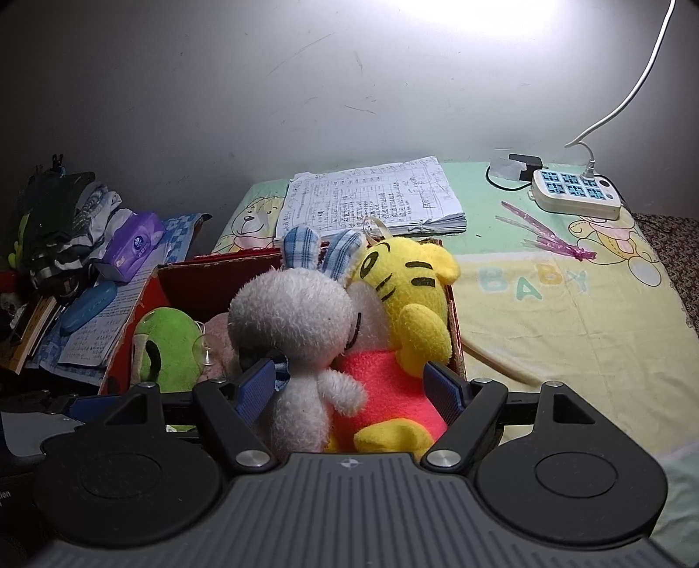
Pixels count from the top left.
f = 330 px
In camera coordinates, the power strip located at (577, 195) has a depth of 42.9 cm.
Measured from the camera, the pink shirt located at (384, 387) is 18.9 cm away.
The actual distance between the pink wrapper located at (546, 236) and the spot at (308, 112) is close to 46.4 cm.
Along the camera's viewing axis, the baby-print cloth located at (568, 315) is 33.1 cm out.
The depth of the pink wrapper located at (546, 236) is 42.3 cm.
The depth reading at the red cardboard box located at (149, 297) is 28.6 cm.
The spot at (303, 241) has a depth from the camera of 24.0 cm.
